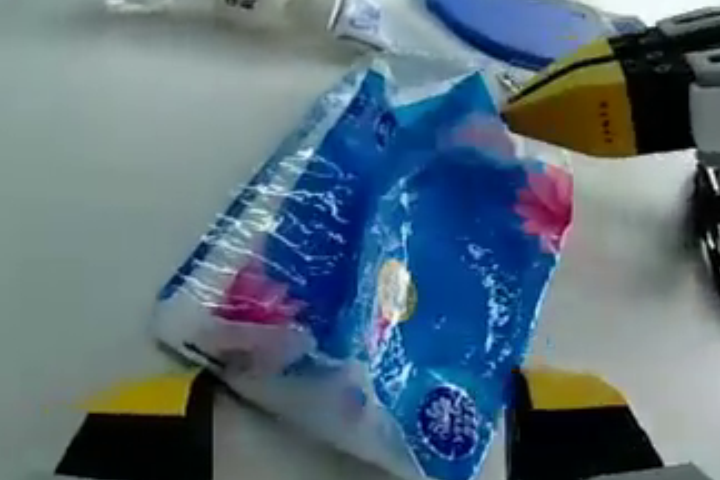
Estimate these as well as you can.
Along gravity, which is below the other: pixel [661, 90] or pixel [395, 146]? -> pixel [395, 146]
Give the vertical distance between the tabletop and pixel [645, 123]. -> 0.065 m
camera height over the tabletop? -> 0.137 m
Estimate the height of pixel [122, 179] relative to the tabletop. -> 0.000 m
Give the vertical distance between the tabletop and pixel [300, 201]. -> 0.022 m
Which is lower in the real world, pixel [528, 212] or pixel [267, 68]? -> pixel [267, 68]
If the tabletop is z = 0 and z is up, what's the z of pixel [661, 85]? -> 0.078 m
